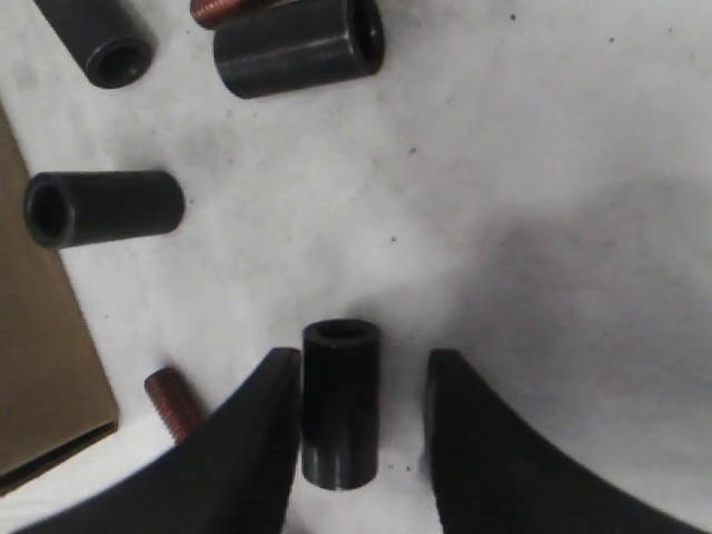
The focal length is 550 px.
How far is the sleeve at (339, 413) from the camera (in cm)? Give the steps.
True span ≈ 3.6 cm
Endpoints: (338, 490), (342, 320)
Apparent span = √((342 − 338)² + (490 − 320)²) = 170 px
Distance from the camera = focal length × true span ÷ apparent span = 550 × 3.6 ÷ 170 = 11.6 cm
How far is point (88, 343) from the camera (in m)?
0.170
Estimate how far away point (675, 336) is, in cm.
10.4
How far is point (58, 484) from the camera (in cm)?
18.7
